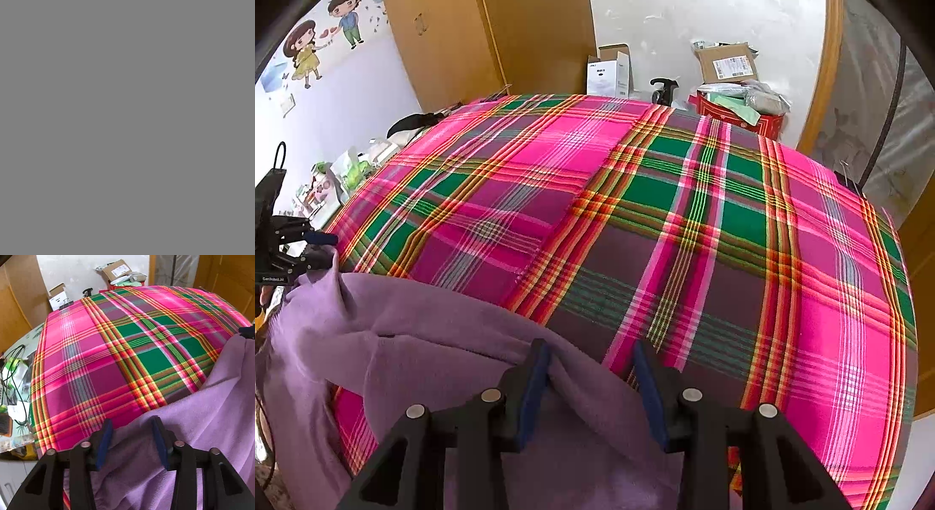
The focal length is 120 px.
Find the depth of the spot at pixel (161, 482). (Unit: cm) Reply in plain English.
I'd say 7.8 centimetres.
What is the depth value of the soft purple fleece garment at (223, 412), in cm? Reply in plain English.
The depth is 11.1 centimetres.
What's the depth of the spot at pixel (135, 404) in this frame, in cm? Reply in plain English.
Depth: 13.4 centimetres.
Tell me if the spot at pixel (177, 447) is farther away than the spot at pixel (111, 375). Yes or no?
No.
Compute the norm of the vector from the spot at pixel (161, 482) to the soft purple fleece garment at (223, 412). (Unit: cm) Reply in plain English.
My estimate is 10.9 centimetres.
